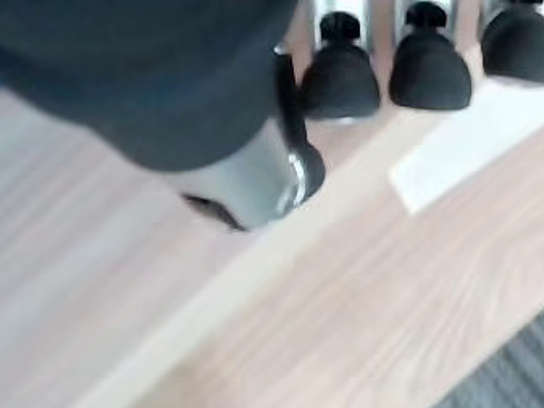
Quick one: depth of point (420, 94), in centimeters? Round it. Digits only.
12
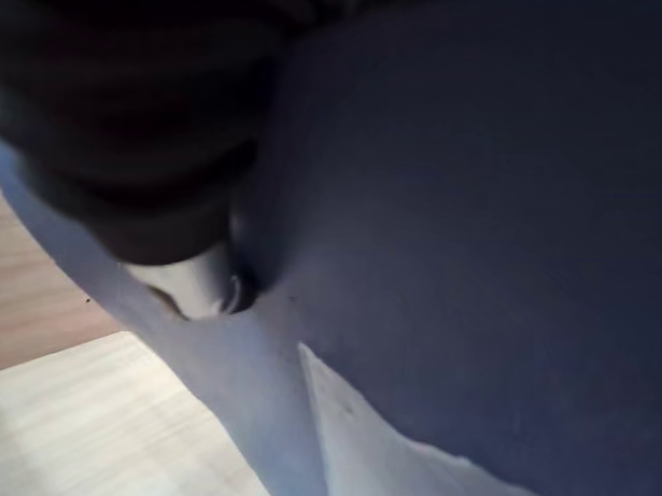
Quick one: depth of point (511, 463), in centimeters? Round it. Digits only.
7
